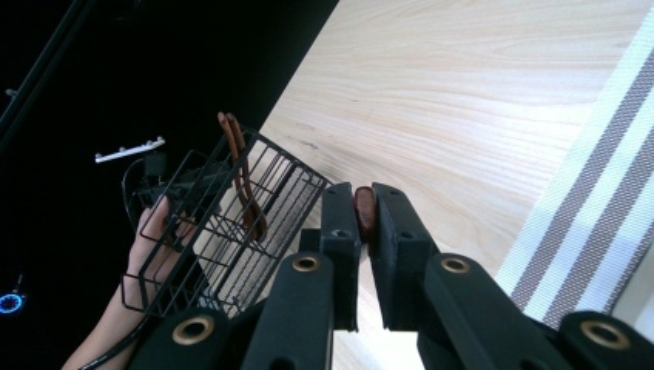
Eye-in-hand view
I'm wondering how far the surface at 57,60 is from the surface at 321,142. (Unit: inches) 32.6in
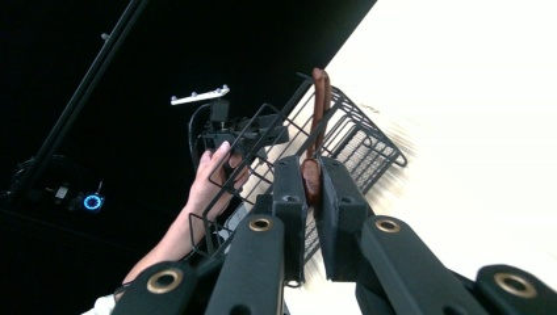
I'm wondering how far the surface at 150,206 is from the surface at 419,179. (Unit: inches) 48.1in
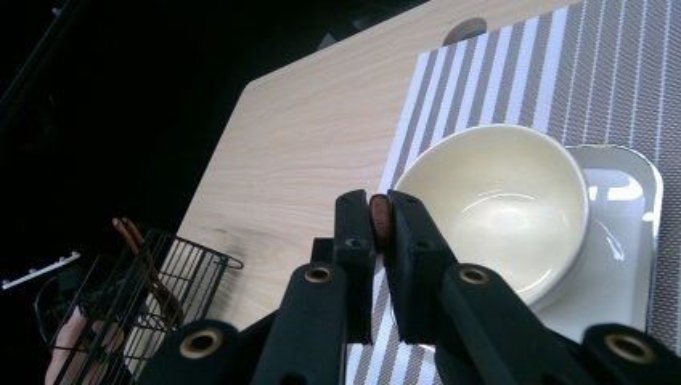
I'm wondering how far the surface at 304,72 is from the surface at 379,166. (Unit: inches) 12.1in
